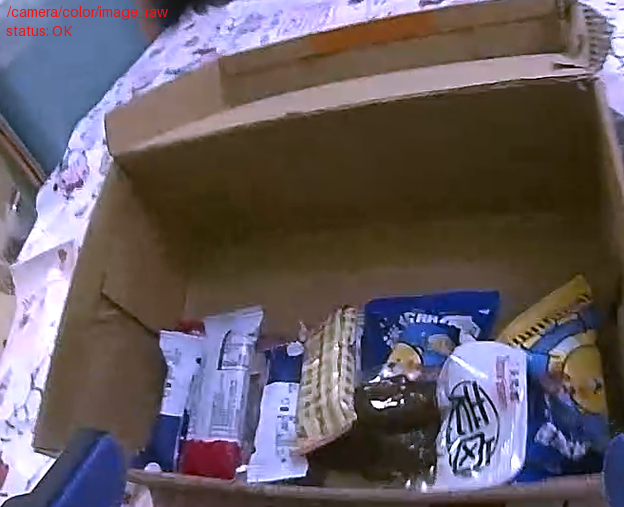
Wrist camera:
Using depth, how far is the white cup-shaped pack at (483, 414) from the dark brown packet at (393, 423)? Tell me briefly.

roughly 4.7 centimeters

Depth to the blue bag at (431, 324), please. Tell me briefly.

I'd estimate 29.1 centimeters.

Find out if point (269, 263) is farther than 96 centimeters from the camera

no

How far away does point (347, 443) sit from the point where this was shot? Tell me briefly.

The depth is 27.3 centimeters.

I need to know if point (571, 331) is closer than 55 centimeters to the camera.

yes

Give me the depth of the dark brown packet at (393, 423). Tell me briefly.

Roughly 26.2 centimeters from the viewpoint.

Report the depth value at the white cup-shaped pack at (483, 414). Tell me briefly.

Somewhere near 23.3 centimeters.

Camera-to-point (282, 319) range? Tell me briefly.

Estimated at 36.3 centimeters.

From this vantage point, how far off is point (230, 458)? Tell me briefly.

29.8 centimeters.

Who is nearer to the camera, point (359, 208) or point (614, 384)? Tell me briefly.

I'd say point (614, 384).

